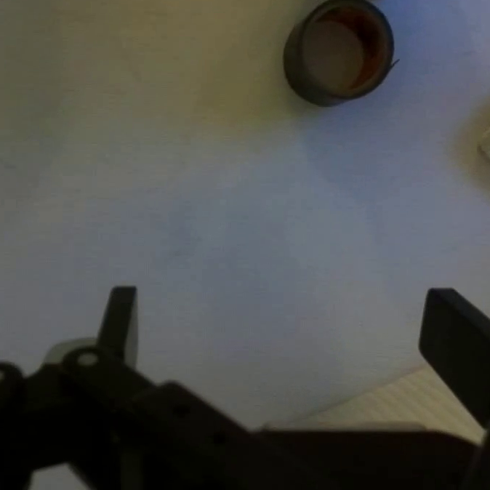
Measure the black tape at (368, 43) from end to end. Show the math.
True size ≈ 4.7 cm
Edge pixels: (306, 17), (372, 90)
Apparent size = √((372 - 306)² + (90 - 17)²) = 98 px
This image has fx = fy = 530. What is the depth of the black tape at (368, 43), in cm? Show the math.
Depth = focal length × true size / apparent size = 530 × 4.7 / 98 = 25.4 cm
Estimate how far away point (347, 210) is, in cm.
28.7
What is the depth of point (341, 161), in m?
0.283
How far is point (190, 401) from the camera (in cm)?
9.4
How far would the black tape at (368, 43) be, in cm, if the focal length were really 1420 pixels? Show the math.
Depth = focal length × true size / apparent size = 1420 × 4.7 / 98 = 68.1 cm
